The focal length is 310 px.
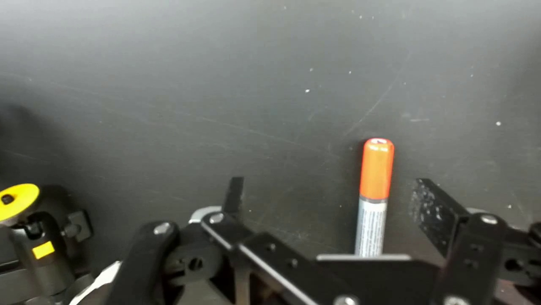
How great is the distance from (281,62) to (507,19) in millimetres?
132

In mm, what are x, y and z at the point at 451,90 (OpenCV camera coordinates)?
(111, -39, 192)

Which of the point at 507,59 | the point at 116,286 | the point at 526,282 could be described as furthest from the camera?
the point at 507,59

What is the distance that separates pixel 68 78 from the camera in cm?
21.0

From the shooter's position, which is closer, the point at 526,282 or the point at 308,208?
the point at 526,282

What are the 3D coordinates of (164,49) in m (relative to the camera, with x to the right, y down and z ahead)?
(-0.069, -0.067, 0.199)

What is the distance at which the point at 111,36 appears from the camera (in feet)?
0.654

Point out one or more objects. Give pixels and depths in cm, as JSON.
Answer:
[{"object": "marker", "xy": [374, 201], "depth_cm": 19.4}]

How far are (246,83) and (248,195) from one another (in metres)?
0.080

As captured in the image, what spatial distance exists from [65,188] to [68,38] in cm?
11.0

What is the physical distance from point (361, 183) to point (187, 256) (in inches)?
4.97

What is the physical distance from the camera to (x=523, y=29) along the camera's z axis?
0.179m

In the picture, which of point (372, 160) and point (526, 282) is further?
point (372, 160)

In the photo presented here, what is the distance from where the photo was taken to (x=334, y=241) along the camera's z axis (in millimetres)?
230

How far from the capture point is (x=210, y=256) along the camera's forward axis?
4.54 inches

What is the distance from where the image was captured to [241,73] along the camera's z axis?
0.200m

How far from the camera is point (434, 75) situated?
190mm

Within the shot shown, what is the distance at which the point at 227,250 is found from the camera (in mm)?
99
